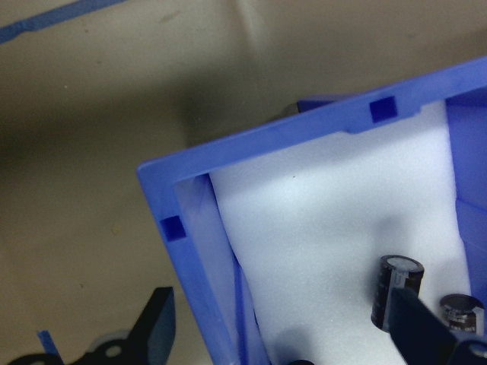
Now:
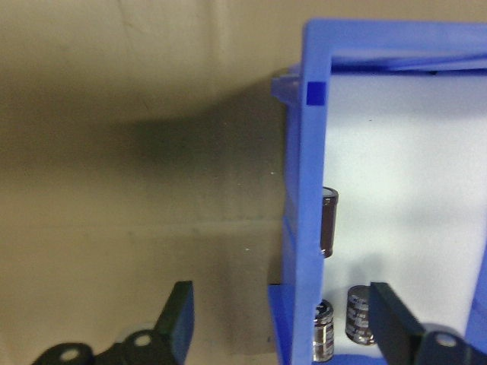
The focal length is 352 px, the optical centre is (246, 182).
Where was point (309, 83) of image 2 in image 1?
moved
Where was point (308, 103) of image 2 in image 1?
moved
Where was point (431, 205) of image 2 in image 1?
out of view
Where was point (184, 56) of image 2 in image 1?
out of view
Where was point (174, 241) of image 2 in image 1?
out of view
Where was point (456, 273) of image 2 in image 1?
out of view
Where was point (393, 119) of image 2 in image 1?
out of view
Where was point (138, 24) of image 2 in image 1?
out of view
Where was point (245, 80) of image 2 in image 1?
out of view
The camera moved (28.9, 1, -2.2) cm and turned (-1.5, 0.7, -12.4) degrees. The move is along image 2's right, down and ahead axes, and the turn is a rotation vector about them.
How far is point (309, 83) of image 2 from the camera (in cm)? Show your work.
Match in image 1: it moved, so can't triangulate
Depth by eye: about 15.1 cm
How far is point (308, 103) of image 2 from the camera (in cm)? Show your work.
Match in image 1: it moved, so can't triangulate
Depth by eye: about 15.4 cm
